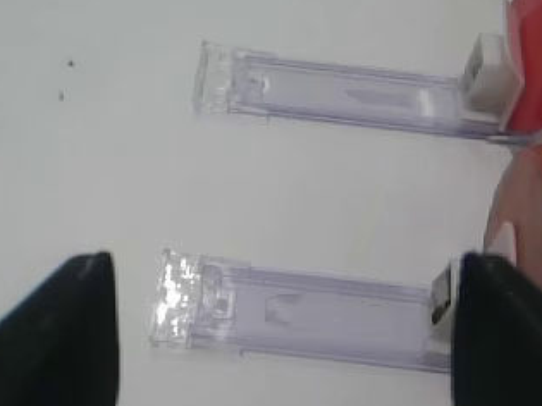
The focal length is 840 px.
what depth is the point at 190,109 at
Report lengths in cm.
Looks like 39 cm.
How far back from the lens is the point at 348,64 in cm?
About 41 cm from the camera.
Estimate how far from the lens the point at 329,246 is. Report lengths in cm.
Roughly 36 cm.
